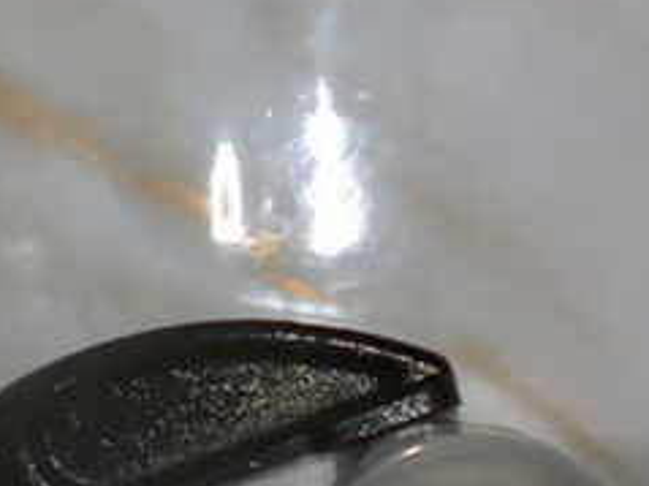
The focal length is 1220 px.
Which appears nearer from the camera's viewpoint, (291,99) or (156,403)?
(156,403)

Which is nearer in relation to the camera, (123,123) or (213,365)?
(213,365)

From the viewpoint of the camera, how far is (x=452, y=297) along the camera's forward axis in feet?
1.01

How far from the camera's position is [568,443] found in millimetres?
305

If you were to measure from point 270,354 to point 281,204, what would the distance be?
4.1cm

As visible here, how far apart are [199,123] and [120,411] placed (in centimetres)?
7.5

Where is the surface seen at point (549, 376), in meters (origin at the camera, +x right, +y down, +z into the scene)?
(0.056, 0.033, 0.306)

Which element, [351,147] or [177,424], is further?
[351,147]

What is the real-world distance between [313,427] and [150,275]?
0.06m

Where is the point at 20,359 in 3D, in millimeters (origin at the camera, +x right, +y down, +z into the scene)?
(-77, 30, 307)

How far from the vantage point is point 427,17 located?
31.3 cm

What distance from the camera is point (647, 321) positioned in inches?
12.09

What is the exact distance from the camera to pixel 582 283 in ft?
1.01

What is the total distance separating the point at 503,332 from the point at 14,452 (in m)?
0.12

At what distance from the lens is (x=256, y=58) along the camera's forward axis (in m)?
0.31

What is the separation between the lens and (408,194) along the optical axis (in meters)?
0.31

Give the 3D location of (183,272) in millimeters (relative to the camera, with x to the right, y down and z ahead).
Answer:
(-36, 8, 308)

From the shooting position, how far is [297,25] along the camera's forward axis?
0.31m

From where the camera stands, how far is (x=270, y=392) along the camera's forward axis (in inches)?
11.43

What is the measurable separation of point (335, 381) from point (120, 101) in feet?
0.30
